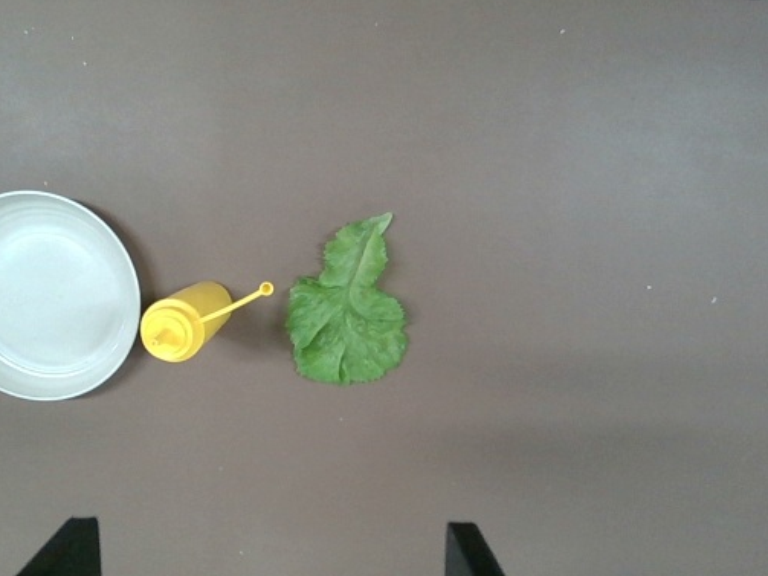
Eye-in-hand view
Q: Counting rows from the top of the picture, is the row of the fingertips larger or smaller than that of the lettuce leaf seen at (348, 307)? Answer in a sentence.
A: The row number is larger for the fingertips.
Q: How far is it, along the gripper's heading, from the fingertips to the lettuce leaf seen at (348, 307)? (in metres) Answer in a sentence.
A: The approach-axis offset between the TCP and the lettuce leaf seen at (348, 307) is 0.395 m.
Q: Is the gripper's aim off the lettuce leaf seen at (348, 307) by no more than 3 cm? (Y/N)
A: N
